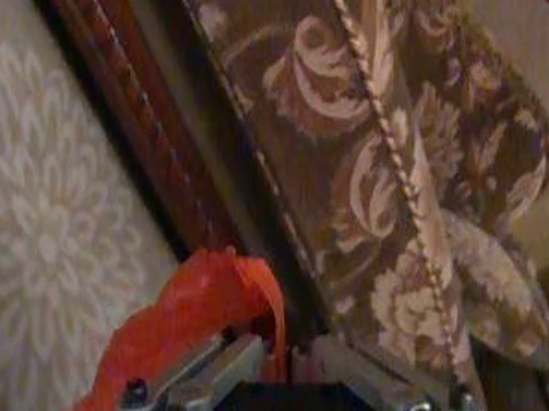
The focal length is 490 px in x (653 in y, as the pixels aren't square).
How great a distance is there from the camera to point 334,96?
62.3 cm

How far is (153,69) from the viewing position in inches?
27.01

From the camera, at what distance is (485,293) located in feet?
4.037

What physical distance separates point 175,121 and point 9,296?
0.290 metres

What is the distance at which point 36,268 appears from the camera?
23.53 inches

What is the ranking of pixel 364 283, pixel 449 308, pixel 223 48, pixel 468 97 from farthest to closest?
1. pixel 468 97
2. pixel 449 308
3. pixel 364 283
4. pixel 223 48

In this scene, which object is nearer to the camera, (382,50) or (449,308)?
(382,50)

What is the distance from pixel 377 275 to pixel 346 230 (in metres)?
0.089

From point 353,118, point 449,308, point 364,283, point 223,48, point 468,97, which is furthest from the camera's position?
point 468,97

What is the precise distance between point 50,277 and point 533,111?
4.537 feet

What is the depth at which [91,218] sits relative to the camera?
720 mm

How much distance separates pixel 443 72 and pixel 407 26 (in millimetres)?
147

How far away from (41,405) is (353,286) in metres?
0.447

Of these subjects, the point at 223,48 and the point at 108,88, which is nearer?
the point at 223,48

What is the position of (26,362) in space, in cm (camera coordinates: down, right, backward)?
(13.5, -28.6, -55.6)

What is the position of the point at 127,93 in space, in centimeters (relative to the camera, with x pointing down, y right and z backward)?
(-12.3, -21.2, -69.0)

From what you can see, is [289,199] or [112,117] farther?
[112,117]

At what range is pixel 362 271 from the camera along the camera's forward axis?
75.0cm

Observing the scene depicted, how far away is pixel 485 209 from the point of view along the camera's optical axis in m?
1.543

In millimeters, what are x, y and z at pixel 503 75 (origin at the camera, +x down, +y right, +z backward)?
(-283, 657, -1404)

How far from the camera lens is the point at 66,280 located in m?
0.645

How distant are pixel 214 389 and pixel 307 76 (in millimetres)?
499

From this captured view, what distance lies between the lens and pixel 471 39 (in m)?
1.340
